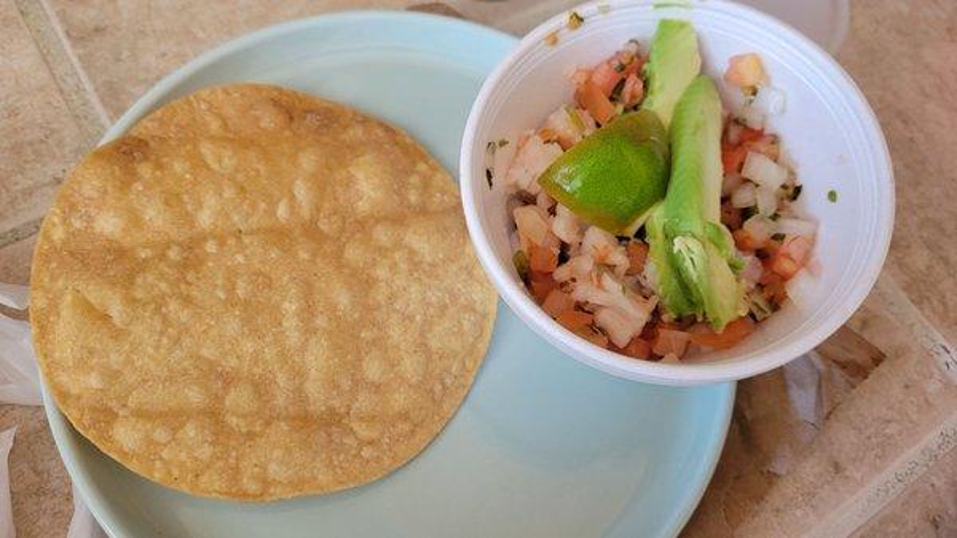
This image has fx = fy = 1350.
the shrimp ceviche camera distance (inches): 13.8
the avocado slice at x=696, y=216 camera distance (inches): 13.4
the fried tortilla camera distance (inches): 14.6
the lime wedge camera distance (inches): 13.4
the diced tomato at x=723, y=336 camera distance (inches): 13.7
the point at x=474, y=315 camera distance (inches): 15.0
